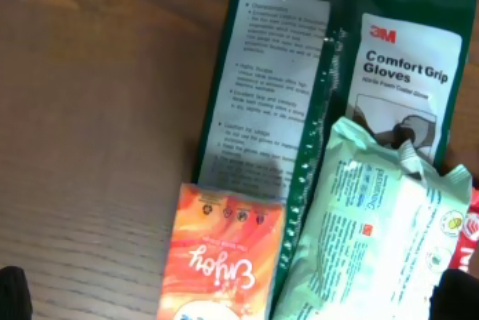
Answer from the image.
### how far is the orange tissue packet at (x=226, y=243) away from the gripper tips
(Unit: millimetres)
110 millimetres

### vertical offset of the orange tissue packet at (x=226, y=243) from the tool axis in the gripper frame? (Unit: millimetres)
down: 62 millimetres

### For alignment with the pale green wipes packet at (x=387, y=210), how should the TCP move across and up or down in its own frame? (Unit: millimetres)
right: 77 millimetres and down: 54 millimetres

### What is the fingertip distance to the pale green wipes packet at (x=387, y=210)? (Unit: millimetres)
143 millimetres

